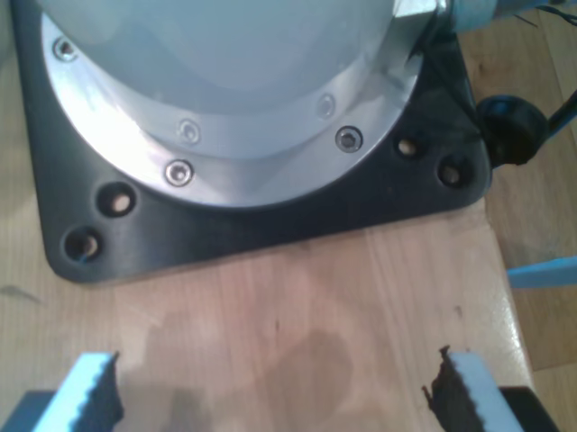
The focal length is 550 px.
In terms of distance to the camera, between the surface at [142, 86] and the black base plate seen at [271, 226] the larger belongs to the black base plate seen at [271, 226].
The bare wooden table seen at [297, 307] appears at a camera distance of 17.9 cm.
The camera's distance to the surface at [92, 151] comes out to 17.1 cm.
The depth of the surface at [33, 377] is 17.4 cm.
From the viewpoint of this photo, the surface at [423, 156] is 18.3 cm away.
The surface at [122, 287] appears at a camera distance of 17.9 cm.
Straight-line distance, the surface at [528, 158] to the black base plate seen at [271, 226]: 9.2 cm.
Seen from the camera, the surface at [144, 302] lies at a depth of 17.8 cm.
